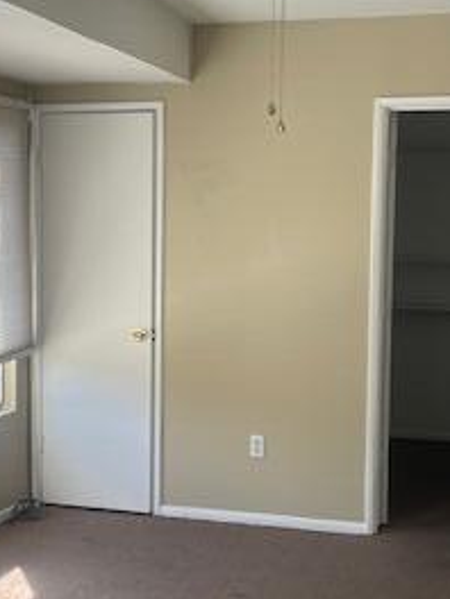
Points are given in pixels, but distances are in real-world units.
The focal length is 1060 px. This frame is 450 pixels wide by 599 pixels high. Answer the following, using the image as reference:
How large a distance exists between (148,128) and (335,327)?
1.34m

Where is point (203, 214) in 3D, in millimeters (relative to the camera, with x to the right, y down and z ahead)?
(-107, -416, 5199)

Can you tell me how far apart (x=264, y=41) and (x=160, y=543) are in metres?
2.42

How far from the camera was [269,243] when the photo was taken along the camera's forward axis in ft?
16.8

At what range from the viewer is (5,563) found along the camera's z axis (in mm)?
4606

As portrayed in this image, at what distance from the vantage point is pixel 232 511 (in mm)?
5271

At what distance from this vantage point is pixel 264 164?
511 centimetres

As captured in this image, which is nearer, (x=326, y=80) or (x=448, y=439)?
(x=326, y=80)

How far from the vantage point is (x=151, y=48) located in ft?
14.8

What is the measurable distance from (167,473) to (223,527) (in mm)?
409

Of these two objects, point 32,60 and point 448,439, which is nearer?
point 32,60

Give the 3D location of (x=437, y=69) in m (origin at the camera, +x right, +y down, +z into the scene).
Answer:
(0.97, -1.05, 4.88)

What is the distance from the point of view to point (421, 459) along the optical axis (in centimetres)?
664

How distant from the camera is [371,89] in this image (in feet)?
16.2

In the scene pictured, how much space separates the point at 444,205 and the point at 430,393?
1.27 metres

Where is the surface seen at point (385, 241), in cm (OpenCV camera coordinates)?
(75, -27, 502)

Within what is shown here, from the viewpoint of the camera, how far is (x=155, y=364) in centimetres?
531

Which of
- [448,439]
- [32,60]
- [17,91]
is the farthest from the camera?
[448,439]

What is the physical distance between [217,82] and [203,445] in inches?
70.5

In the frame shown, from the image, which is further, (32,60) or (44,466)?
(44,466)

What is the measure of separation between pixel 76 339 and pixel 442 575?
2.15 meters

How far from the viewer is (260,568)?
4.61m

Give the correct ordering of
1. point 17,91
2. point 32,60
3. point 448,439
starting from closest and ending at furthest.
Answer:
1. point 32,60
2. point 17,91
3. point 448,439
